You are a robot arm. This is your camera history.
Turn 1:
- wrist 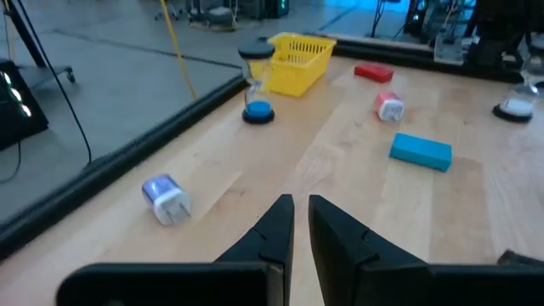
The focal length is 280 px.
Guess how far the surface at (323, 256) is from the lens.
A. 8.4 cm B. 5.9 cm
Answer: A. 8.4 cm
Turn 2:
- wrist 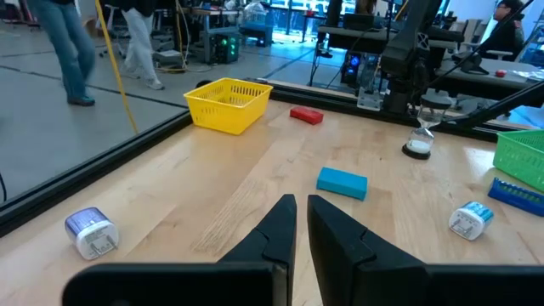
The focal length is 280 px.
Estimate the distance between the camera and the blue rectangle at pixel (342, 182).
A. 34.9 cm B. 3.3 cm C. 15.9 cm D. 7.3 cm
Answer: A. 34.9 cm
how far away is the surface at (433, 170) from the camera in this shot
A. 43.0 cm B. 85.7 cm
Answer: A. 43.0 cm
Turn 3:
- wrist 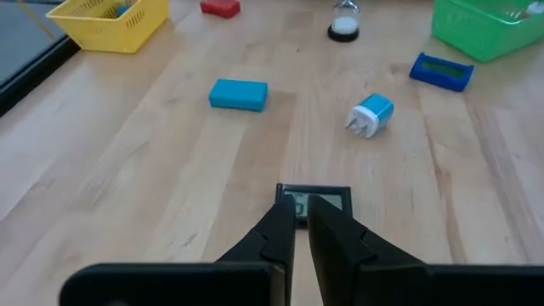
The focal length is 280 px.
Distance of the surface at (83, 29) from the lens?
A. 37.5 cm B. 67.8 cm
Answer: A. 37.5 cm
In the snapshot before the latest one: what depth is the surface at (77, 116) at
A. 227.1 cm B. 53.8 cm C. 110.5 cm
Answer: A. 227.1 cm
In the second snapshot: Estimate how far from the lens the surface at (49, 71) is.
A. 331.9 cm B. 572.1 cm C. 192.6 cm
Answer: A. 331.9 cm
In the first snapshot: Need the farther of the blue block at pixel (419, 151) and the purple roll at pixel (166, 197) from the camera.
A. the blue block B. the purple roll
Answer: A. the blue block
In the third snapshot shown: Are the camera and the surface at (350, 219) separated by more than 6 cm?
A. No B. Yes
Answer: B. Yes
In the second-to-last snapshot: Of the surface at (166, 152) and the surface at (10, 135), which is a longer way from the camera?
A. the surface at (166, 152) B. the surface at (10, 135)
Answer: B. the surface at (10, 135)
